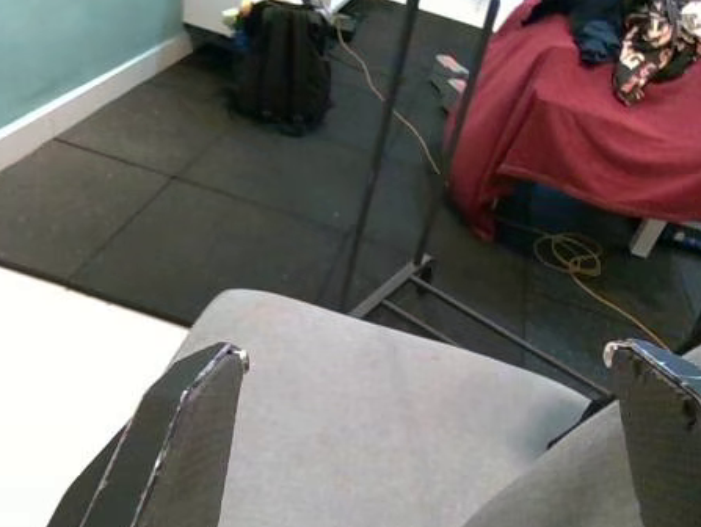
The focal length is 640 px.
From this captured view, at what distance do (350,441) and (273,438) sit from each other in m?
0.077

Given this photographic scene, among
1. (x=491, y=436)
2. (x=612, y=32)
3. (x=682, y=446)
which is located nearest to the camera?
(x=682, y=446)

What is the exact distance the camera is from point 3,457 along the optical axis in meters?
0.928

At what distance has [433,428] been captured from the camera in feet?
2.200

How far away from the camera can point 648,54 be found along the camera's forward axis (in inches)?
53.86

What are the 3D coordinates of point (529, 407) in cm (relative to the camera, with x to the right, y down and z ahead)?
(20.8, 16.7, 72.2)

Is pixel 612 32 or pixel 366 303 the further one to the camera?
pixel 612 32

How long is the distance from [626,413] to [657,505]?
2.0cm

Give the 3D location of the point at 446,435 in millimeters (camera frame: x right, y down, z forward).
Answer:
(102, 183, 666)

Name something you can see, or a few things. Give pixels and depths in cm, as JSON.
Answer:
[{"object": "seat", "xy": [350, 441], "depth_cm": 63.9}]

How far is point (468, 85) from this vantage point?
1.031 meters

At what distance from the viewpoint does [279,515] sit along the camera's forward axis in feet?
1.844

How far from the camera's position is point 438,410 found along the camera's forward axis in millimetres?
692

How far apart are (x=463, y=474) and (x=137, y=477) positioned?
60.4 centimetres

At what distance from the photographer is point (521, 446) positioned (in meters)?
0.671

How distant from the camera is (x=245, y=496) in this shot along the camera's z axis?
22.56 inches

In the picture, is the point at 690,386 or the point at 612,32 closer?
the point at 690,386

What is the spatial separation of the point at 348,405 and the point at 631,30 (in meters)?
1.166
